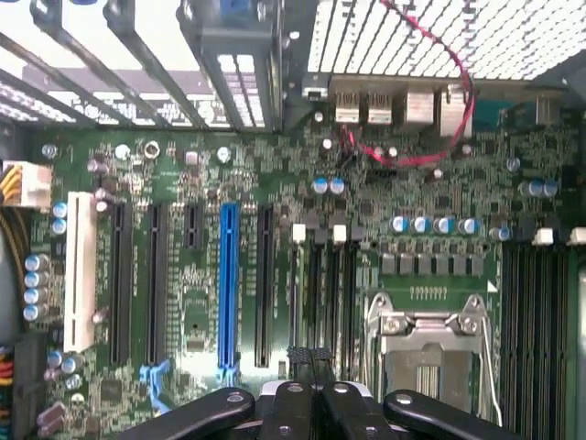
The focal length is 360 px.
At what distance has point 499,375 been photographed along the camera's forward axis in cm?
21.2

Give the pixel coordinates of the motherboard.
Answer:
[439,197]

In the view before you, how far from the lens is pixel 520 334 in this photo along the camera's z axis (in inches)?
8.34

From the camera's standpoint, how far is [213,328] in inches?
8.24

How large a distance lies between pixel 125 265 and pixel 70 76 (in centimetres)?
10.5

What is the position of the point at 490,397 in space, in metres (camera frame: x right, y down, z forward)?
(0.116, 0.102, 0.210)

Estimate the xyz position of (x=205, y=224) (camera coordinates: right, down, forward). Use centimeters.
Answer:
(-5.0, 0.0, 21.0)

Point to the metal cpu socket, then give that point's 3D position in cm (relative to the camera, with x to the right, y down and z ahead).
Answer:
[430, 352], at (8.1, 7.5, 20.9)

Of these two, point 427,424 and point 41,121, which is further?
point 41,121

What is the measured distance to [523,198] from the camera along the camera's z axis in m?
0.215

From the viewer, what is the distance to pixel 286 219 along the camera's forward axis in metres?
0.209

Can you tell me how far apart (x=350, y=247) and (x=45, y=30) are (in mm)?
159

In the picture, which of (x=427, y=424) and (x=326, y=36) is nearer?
(x=427, y=424)

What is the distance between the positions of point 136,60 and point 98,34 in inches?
0.57

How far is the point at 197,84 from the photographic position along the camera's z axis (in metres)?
0.143

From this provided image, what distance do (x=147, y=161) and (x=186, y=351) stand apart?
4.43 inches

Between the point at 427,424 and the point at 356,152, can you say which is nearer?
the point at 427,424

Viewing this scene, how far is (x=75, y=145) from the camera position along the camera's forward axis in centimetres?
20.8

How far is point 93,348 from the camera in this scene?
20.7cm
